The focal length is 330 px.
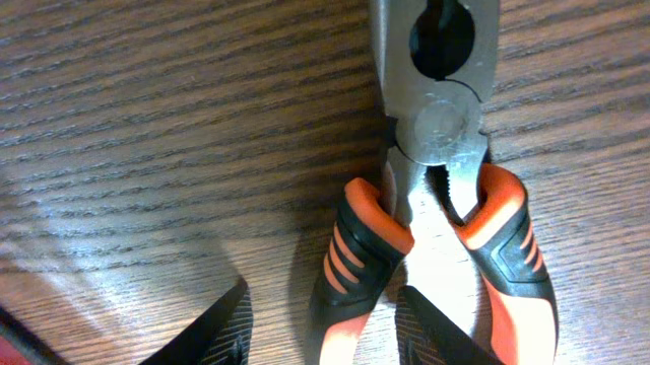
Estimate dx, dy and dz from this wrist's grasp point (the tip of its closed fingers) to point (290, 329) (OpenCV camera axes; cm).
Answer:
(-1.0, 1.1, 0.8)

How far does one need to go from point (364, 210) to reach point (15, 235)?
0.089 meters

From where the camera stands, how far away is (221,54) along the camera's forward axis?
66 millimetres

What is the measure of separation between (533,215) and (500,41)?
0.047m

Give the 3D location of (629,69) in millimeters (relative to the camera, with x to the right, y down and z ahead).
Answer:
(67, -24, 71)

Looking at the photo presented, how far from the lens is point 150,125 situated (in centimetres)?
7.2

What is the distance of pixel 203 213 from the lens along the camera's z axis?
83 millimetres

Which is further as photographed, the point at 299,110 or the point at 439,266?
the point at 439,266

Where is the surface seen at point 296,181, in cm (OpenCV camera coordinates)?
(-0.6, 0.0, 8.0)

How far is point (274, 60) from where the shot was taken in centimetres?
6.7

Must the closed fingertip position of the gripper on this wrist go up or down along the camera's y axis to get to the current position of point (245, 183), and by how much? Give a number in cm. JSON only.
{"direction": "up", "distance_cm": 3.4}

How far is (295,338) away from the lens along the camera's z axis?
0.105 metres

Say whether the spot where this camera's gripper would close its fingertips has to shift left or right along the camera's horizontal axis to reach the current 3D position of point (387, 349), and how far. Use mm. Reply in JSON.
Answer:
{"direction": "right", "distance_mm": 22}

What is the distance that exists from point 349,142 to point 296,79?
18mm

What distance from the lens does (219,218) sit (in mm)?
84

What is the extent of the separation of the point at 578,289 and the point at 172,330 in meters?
0.126

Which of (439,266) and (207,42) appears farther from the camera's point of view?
(439,266)

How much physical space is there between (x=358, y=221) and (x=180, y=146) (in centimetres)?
4.3

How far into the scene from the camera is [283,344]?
4.18 inches

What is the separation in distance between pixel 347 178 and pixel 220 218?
0.110 ft

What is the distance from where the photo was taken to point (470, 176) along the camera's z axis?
66mm

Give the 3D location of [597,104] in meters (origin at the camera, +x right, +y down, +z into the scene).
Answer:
(0.063, -0.017, 0.074)

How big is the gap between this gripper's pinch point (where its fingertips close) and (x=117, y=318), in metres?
0.062

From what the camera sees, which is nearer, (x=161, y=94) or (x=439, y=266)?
(x=161, y=94)

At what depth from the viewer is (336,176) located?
0.080 meters
